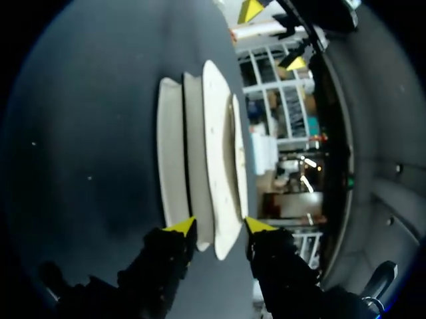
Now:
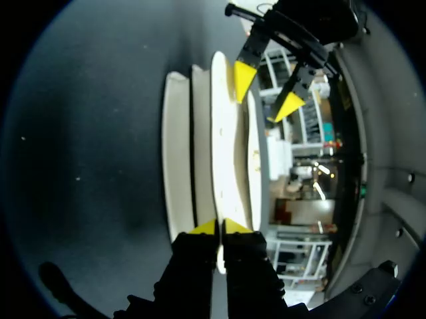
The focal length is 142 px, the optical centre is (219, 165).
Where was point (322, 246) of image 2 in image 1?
[313, 238]
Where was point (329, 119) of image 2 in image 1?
[314, 113]
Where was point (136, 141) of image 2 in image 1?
[135, 143]
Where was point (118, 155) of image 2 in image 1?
[120, 156]
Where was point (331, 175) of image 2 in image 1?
[318, 168]
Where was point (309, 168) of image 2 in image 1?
[296, 162]
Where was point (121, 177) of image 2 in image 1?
[124, 175]
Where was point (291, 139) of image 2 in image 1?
[276, 135]
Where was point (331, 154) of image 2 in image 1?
[317, 147]
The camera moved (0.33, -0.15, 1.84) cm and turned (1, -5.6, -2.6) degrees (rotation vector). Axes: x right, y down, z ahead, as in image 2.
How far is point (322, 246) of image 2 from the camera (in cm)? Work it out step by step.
Match in image 1: (313, 238)
Lens distortion: too large to triangulate
Depth ≈ 229.3 cm
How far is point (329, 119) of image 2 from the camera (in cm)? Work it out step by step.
Match in image 1: (314, 113)
Lens distortion: too large to triangulate
Depth ≈ 290.3 cm
